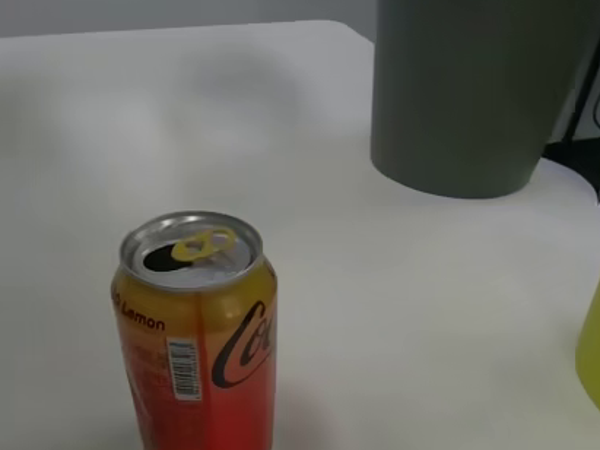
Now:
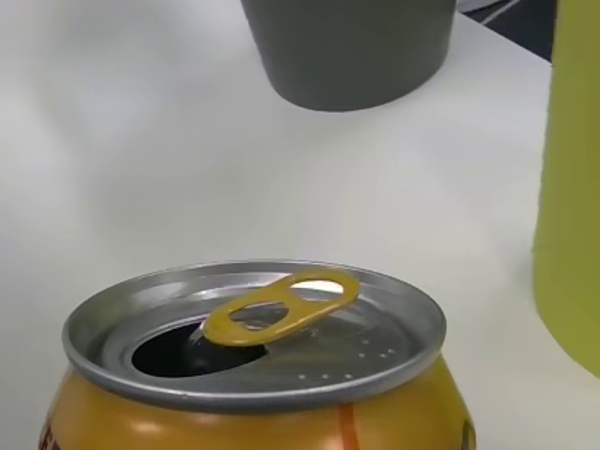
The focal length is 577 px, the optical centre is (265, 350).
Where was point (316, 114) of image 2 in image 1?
[405, 191]
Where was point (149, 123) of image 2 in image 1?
[257, 157]
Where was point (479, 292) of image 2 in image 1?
[527, 347]
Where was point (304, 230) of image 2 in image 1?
[375, 262]
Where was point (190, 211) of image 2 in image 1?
[275, 221]
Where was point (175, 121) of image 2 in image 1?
[280, 163]
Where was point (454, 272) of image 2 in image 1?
[506, 326]
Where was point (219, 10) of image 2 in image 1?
[339, 108]
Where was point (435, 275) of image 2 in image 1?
[488, 324]
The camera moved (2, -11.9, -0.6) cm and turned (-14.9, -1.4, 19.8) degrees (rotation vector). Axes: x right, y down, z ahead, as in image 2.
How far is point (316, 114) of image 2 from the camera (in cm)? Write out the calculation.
In image 1: (405, 191)
Lens distortion: small
With the camera's turn undone = (405, 191) rotated by (14.9, 1.4, -19.8) degrees = (340, -34)
Parallax in y = -34 - 114 = -148 px
Pixels from centre = -34 - 350 = -384 px
Depth = (focal length × move down - pixels from centre × move ahead) / parallax = (577 × (-11.9) - (-384) × (-0.6)) / (-148) = (-6866.3 - 230.4) / (-148) = -7096.7 / (-148) = 48.0 cm
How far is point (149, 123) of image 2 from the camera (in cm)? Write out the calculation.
In image 1: (257, 157)
Lens distortion: small
With the camera's turn undone = (257, 157) rotated by (14.9, 1.4, -19.8) degrees = (169, -12)
Parallax in y = -12 - 123 = -135 px
Pixels from centre = -12 - 350 = -362 px
Depth = (focal length × move down - pixels from centre × move ahead) / parallax = (577 × (-11.9) - (-362) × (-0.6)) / (-135) = (-6866.3 - 217.2) / (-135) = -7083.5 / (-135) = 52.5 cm
